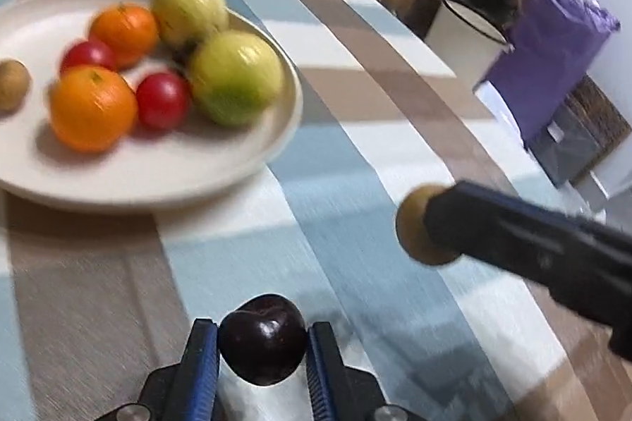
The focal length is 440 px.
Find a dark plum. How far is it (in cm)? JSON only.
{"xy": [264, 348], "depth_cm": 11.6}
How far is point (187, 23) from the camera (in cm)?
23.3
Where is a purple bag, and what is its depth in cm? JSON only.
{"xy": [549, 62], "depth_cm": 105.7}
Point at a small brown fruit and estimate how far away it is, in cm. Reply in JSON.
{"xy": [10, 84], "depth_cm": 18.0}
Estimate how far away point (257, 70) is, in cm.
20.2
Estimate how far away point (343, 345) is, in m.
0.175
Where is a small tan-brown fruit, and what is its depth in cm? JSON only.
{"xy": [415, 227], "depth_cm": 13.8}
